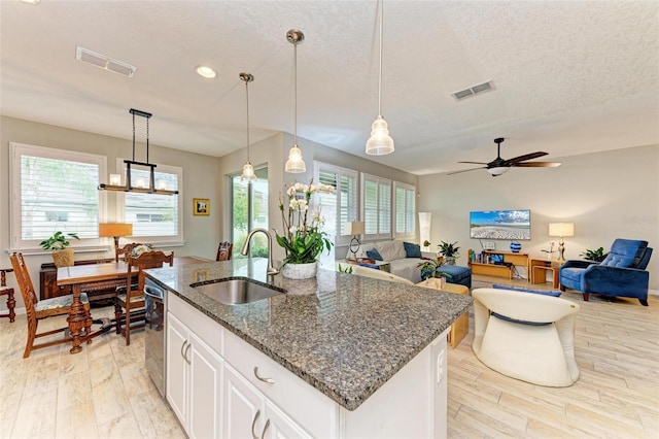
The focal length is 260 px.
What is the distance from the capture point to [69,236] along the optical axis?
154 inches

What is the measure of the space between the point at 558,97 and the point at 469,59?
4.92ft

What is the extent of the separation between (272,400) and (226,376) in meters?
0.38

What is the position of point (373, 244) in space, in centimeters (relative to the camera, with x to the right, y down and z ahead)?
(90, 52, 541)

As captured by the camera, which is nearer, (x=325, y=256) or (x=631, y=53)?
(x=631, y=53)

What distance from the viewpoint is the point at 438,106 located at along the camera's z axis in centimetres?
317

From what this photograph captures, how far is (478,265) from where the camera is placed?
21.2ft

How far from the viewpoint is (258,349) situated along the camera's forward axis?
0.94 meters

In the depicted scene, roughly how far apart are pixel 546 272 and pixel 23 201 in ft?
30.6

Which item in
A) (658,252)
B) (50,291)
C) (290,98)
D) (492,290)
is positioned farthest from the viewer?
(658,252)

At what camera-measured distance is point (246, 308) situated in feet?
4.14

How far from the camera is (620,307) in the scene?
4.00 meters

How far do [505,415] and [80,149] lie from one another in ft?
19.7

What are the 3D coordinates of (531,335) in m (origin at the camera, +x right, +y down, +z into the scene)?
(1.75, 1.00, 2.28)

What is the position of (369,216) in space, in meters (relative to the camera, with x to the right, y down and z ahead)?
(0.88, -0.06, 5.83)

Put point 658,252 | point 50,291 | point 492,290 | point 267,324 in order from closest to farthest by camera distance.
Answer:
1. point 267,324
2. point 492,290
3. point 50,291
4. point 658,252

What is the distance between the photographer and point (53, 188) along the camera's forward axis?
12.5ft

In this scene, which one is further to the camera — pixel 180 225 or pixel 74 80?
pixel 180 225

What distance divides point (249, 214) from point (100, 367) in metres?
3.18

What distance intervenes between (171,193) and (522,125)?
200 inches

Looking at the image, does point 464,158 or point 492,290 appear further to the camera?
point 464,158

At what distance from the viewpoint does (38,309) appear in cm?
254

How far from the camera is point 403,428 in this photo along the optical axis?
0.98 meters
